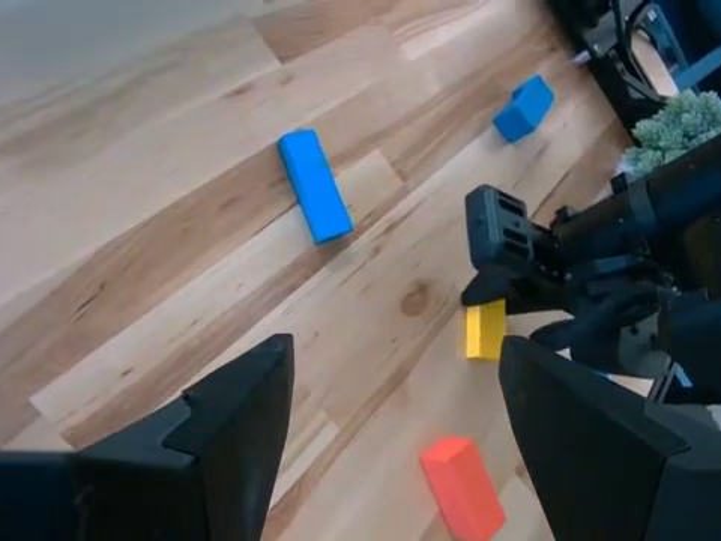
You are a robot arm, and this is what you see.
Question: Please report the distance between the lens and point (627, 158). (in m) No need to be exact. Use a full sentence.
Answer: Point (627, 158) lies at roughly 0.50 m from the camera.

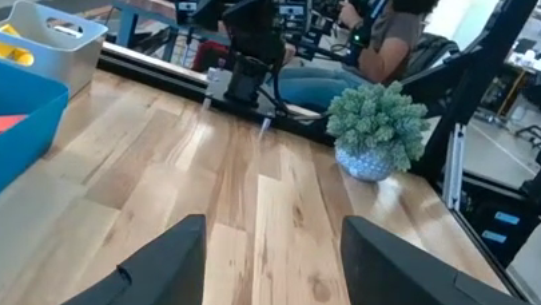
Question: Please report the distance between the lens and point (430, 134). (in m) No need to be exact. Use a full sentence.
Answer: Point (430, 134) lies at roughly 0.79 m from the camera.

